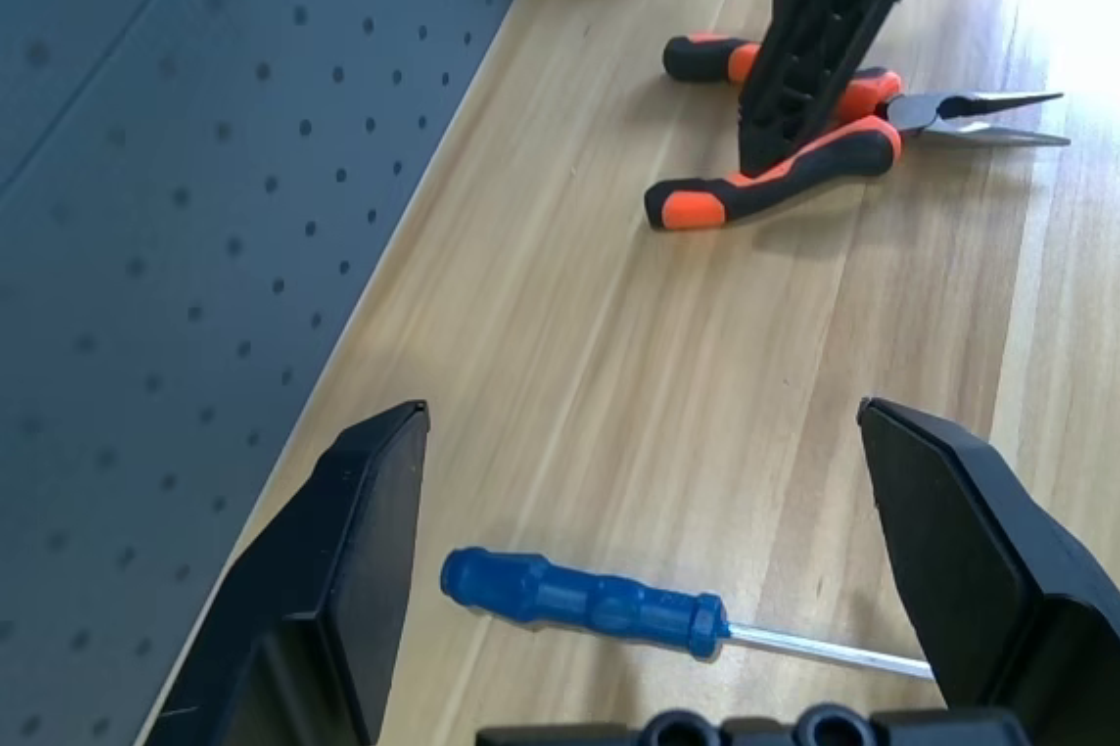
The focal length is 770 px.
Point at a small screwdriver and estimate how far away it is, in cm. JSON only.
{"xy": [586, 598], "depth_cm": 23.6}
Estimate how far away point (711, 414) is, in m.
0.271
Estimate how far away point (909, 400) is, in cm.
25.9
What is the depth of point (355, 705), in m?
0.088
